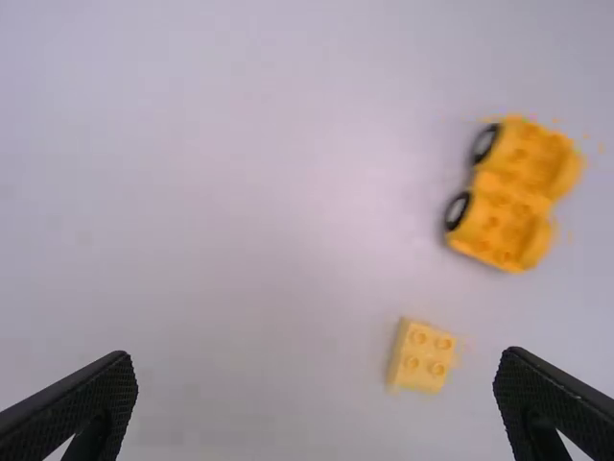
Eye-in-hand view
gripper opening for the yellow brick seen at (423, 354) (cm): 4
